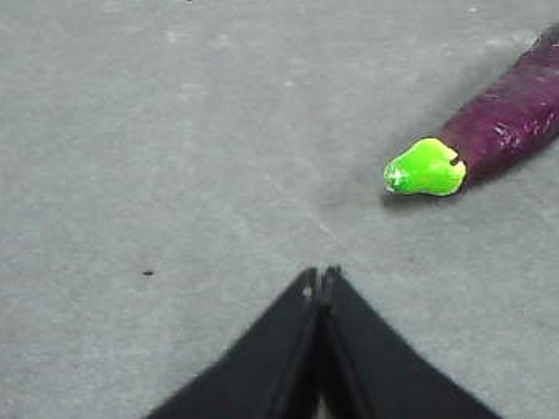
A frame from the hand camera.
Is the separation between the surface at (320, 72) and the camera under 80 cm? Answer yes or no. yes
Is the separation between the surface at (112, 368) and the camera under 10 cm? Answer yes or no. no
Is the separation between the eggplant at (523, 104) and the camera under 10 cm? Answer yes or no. no
